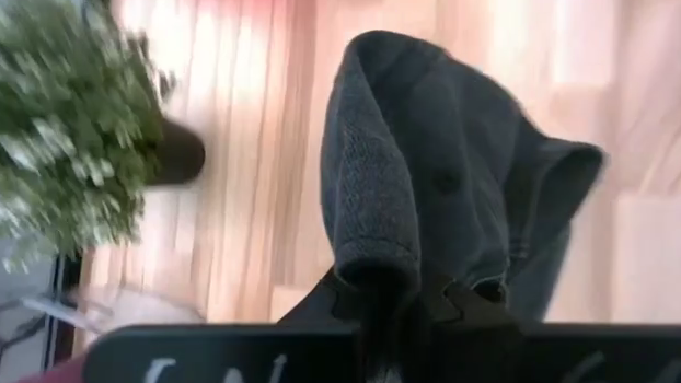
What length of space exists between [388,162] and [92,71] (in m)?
0.216

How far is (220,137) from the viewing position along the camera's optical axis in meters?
0.368

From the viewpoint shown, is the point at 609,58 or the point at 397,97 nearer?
the point at 397,97

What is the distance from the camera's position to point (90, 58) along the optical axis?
0.222 meters

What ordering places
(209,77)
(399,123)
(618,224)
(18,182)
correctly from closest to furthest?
(399,123), (18,182), (618,224), (209,77)

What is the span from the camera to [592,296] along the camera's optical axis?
257 millimetres

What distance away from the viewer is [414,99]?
144mm

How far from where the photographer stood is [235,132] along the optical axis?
0.363 metres

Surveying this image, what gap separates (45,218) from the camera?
210 millimetres

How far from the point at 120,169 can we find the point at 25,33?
0.088m

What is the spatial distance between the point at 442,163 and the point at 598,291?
0.205m

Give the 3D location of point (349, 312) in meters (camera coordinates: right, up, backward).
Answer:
(0.002, -0.021, -0.063)

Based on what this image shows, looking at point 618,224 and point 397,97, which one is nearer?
point 397,97

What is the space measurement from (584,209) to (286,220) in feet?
0.814

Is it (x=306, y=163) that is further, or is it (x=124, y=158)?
(x=306, y=163)

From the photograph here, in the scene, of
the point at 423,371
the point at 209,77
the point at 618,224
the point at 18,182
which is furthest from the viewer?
the point at 209,77

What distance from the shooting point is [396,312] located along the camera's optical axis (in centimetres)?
8.1

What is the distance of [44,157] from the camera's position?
0.191m

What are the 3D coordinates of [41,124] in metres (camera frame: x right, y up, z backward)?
(-0.159, 0.036, -0.189)

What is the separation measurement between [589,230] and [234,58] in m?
0.359

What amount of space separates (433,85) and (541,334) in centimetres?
12.8

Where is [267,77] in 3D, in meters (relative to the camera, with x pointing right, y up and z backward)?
(-0.073, 0.115, -0.357)

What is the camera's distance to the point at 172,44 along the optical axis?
1.306 ft
